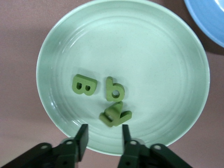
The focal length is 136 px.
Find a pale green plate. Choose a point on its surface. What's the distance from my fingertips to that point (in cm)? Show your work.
Where the fingertips would meet: pixel (104, 136), depth ~ 16.4 cm
Pale green plate: pixel (62, 41), depth ~ 15.4 cm
Ahead = object depth - fingertip depth = 15.4 - 16.4 = -1.0 cm
Right of the fingertips ~ -4.7 cm
Down from the fingertips ~ -11.2 cm
Total distance = sqrt(ahead**2 + right**2 + down**2) = sqrt((-1.0)**2 + (-4.7)**2 + (-11.2)**2) = 12.2 cm
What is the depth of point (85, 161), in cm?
25.3
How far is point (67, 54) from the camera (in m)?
0.167
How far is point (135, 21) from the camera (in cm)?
14.2
